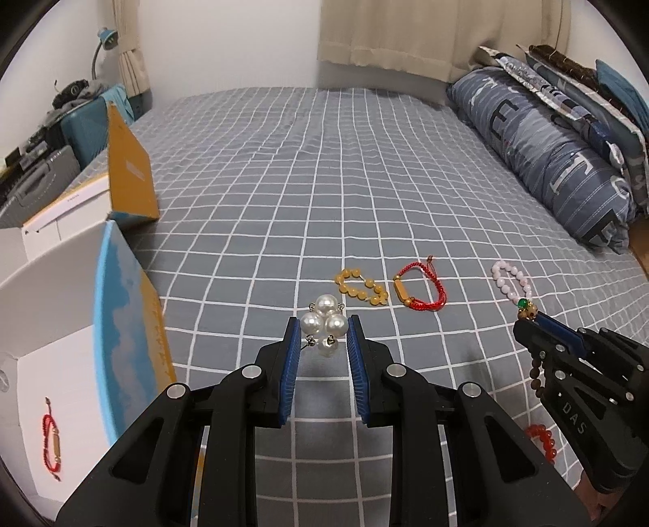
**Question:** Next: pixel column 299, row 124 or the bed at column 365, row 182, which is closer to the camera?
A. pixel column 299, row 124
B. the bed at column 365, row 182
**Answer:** B

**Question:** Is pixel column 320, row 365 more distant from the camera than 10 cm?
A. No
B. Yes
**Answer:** B

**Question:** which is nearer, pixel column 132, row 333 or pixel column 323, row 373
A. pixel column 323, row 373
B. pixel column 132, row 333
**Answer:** B

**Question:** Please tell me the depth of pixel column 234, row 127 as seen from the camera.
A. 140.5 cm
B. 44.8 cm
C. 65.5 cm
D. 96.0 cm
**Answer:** C

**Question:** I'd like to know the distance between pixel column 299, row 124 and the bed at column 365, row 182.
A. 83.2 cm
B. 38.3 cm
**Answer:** B

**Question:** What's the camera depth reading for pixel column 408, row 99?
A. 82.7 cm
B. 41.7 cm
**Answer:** A

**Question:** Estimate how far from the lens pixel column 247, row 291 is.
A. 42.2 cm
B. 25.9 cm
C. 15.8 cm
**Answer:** B

